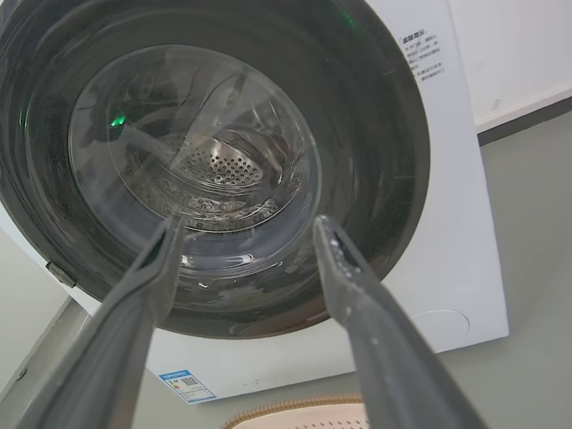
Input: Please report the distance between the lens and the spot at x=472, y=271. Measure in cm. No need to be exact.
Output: ~46 centimetres
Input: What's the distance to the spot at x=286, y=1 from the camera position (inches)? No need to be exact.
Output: ~10 inches
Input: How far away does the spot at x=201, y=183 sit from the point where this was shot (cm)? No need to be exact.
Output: ~43 centimetres
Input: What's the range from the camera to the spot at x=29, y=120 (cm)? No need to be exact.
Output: ~32 centimetres
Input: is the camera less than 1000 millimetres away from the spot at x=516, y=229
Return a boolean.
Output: true
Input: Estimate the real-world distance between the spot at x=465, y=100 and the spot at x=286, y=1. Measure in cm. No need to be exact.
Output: ~19 centimetres
